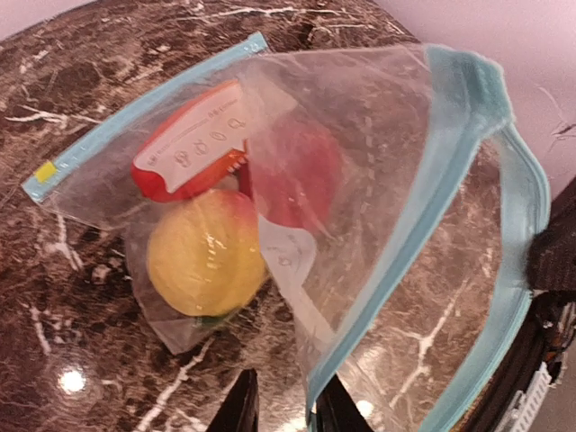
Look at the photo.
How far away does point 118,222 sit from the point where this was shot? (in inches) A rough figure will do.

9

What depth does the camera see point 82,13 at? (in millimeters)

294

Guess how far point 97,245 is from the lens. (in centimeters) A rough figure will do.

21

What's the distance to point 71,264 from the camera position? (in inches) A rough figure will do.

8

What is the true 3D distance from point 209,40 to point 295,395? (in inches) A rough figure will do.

15

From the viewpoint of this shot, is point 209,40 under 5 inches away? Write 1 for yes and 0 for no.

0

